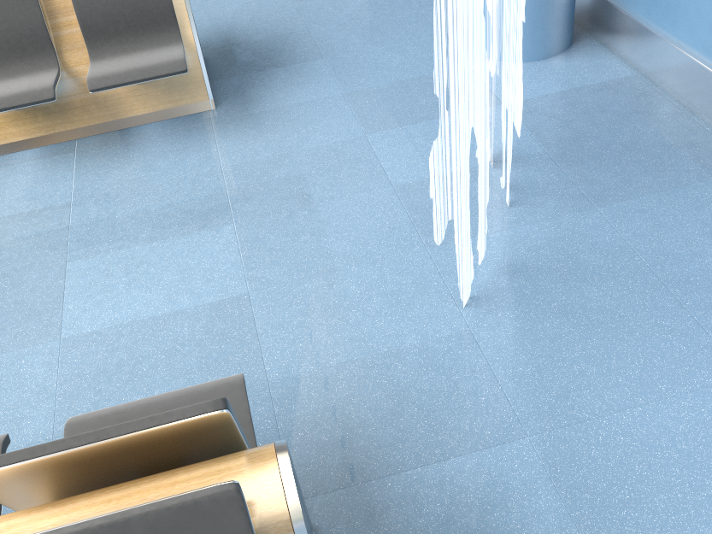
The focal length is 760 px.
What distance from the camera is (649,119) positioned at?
12.0 ft

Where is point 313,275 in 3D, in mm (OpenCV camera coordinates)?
(-171, 34, 3026)

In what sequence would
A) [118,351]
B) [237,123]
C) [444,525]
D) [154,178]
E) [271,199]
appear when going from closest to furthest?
1. [444,525]
2. [118,351]
3. [271,199]
4. [154,178]
5. [237,123]

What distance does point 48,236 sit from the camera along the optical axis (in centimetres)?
344

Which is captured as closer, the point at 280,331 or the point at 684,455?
the point at 684,455

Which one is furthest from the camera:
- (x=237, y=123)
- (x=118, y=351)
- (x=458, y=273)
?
(x=237, y=123)

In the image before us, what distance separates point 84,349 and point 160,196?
1.00 meters

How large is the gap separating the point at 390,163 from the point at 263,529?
247 centimetres

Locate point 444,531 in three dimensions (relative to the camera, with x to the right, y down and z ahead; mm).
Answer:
(248, 738, 2120)

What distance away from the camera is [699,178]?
325 cm

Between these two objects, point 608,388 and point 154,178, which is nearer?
point 608,388

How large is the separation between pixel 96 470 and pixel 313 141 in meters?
2.59

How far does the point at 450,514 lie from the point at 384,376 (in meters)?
0.56

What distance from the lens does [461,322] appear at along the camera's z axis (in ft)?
8.98

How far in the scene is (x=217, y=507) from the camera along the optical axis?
4.07ft

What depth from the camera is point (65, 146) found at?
4.07 meters

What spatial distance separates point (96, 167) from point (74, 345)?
1323 mm

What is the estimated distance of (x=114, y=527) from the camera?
122 centimetres

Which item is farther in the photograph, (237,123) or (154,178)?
(237,123)

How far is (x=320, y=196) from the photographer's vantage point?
11.3 feet

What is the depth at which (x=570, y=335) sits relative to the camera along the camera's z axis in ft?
8.64

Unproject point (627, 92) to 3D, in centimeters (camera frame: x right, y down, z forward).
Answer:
(138, -88, 387)

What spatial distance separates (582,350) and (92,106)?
2904 millimetres
